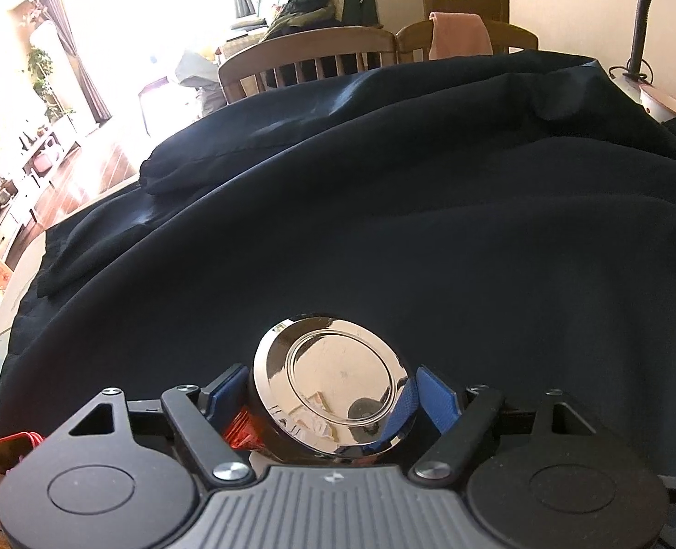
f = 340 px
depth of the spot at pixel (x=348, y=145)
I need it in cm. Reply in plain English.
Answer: 24.6 centimeters or so.
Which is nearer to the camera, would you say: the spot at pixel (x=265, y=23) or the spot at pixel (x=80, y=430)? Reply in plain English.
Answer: The spot at pixel (x=80, y=430) is closest.
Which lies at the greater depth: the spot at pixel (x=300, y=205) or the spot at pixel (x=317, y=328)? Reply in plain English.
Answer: The more distant is the spot at pixel (x=300, y=205).
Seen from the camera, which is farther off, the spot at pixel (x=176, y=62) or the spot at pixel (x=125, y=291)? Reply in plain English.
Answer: The spot at pixel (x=176, y=62) is further.
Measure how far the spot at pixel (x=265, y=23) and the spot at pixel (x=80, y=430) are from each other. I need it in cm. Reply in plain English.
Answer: Around 388.4 centimeters, point to point.
